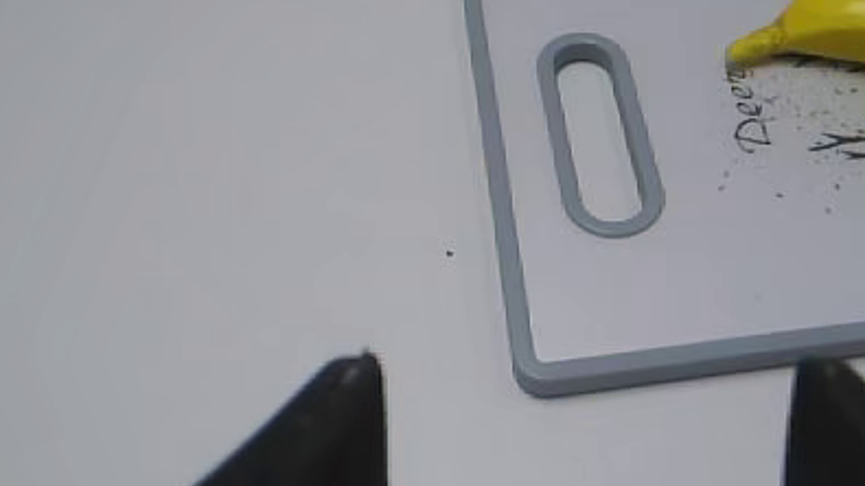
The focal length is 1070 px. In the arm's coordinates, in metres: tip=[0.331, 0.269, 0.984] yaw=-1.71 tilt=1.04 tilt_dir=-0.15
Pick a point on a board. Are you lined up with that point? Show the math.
Board: at (815, 217)
Spot straight below the gripper: below the picture
Offset right in the picture ≈ 0.097 m
Offset up in the picture ≈ 0.192 m
Picture right, in the arm's axes = (cos(yaw), sin(yaw)) = (cos(-1.71), sin(-1.71)) = (-0.139, -0.990)
Picture up, in the arm's axes = (-sin(yaw), cos(yaw)) = (0.990, -0.139)
Move = offset right × picture right + offset up × picture up = 0.097 × (-0.139, -0.990) + 0.192 × (0.990, -0.139) = (0.177, -0.123) m
Goal = tip + move = (0.331, 0.269) + (0.177, -0.123) = (0.508, 0.146) m
Distance to move = √(0.177² + (-0.123)²) = 0.216 m
Lined up (within 0.02 m)? 0.216 ≥ 0.02, so no
